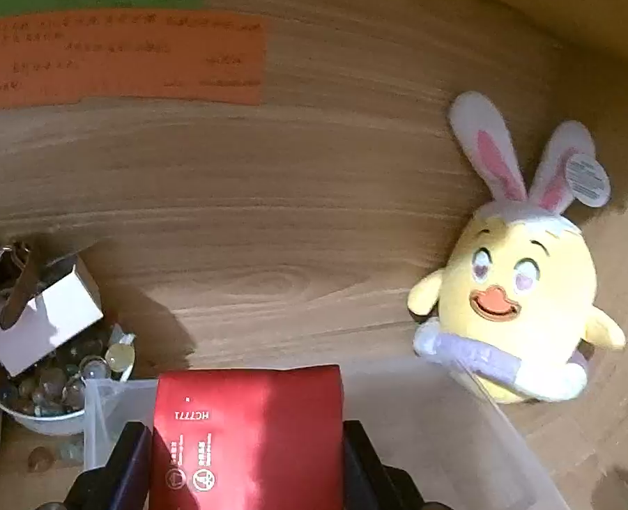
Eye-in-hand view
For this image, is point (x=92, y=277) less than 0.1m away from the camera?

no

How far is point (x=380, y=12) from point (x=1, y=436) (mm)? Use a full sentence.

The distance separating point (x=380, y=12) and point (x=1, y=436) is roughly 423mm.

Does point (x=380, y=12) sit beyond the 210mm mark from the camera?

yes

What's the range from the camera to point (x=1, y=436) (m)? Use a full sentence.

Seen from the camera, point (x=1, y=436) lies at a depth of 0.224m.

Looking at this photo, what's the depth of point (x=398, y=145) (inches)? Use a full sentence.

Point (x=398, y=145) appears at a camera distance of 13.9in.

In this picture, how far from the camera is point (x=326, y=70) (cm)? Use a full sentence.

Point (x=326, y=70) lies at roughly 29.7cm from the camera.

